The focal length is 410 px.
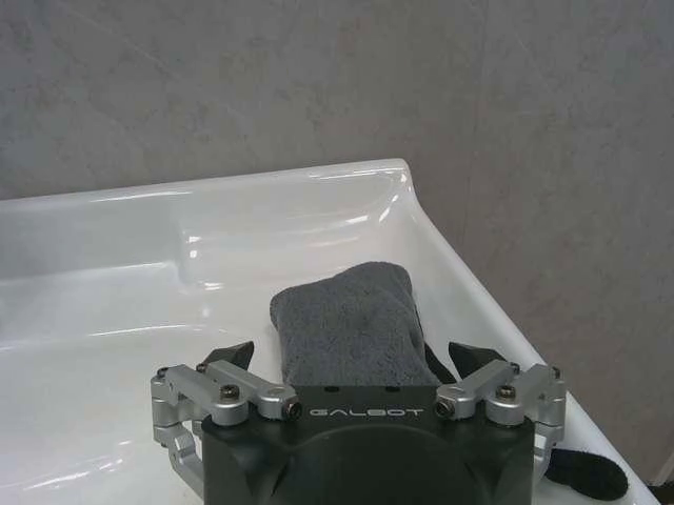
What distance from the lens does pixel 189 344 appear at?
307mm

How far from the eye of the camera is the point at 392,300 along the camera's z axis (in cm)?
24.0

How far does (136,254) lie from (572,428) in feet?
1.178

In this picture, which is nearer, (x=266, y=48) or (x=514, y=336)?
(x=514, y=336)

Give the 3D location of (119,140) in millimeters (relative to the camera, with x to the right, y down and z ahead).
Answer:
(-186, -102, 362)

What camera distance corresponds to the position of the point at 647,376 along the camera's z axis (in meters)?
0.655

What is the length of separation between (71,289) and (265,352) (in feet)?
0.670

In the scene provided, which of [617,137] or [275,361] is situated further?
[617,137]

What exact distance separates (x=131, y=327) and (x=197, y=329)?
5.4 cm

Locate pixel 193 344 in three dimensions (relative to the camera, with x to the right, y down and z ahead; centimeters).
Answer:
(-10.2, 6.6, 30.6)

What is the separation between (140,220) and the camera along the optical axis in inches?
14.63

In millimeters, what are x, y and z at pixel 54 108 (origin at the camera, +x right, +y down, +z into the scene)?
(-231, -123, 341)

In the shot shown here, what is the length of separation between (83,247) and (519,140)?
0.437 metres

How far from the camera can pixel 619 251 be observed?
0.517 metres

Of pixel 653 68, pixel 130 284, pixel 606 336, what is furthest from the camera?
pixel 606 336

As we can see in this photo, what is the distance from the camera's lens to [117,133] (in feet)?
1.176

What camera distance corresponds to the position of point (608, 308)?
0.566 metres

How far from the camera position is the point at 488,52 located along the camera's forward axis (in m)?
0.374

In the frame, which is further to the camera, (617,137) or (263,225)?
(617,137)

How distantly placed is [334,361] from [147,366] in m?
0.163

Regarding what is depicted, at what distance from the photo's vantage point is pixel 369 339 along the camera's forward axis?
8.61 inches

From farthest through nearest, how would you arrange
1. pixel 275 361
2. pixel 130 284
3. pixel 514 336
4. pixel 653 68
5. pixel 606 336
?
pixel 606 336
pixel 653 68
pixel 130 284
pixel 275 361
pixel 514 336

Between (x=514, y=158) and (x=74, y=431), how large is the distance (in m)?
0.451
